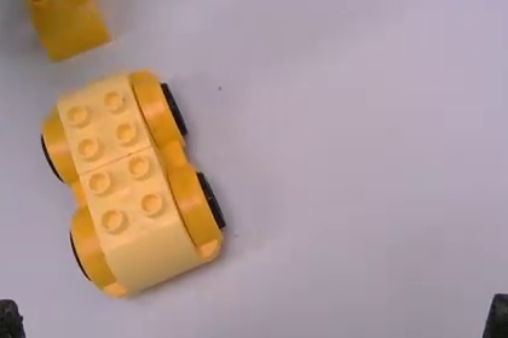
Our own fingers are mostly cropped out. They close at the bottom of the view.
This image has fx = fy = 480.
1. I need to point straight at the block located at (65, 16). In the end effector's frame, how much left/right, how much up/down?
left by 9.4 cm, up by 3.1 cm
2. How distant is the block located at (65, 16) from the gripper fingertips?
19.8 cm
